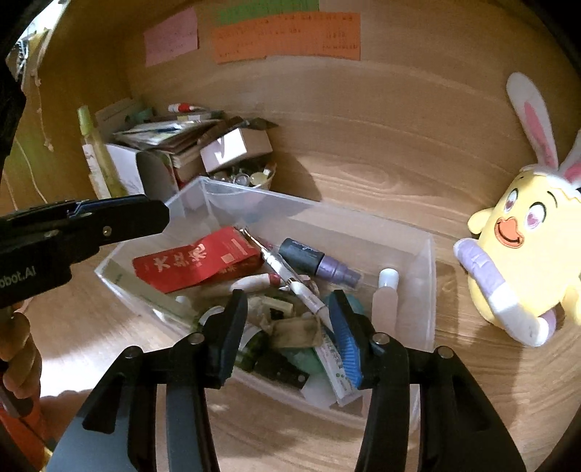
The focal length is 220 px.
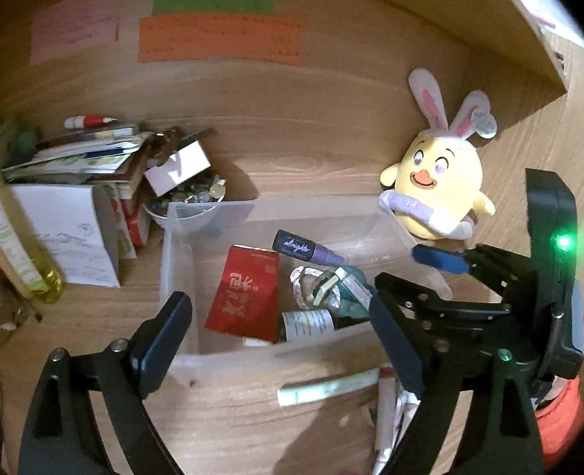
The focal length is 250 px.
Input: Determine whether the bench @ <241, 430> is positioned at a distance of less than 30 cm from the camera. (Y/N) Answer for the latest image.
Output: Y
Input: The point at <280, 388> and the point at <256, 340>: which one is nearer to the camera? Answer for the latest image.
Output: The point at <256, 340>
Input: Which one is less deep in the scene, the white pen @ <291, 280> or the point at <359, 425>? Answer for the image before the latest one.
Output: The point at <359, 425>
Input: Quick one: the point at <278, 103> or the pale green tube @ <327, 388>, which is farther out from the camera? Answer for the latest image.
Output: The point at <278, 103>
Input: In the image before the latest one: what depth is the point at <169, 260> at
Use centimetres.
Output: About 19.4 cm
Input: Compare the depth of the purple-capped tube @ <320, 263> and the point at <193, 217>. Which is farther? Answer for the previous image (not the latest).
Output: The point at <193, 217>
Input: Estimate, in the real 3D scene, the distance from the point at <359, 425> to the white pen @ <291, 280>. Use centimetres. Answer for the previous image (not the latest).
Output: About 14.4 cm
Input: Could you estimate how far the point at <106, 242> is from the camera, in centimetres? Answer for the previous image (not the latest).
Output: About 8.6 cm
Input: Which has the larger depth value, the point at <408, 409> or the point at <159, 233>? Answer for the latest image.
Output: The point at <159, 233>
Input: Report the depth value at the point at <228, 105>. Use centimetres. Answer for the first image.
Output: About 29.1 cm
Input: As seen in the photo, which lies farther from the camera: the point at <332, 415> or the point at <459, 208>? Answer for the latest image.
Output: The point at <459, 208>
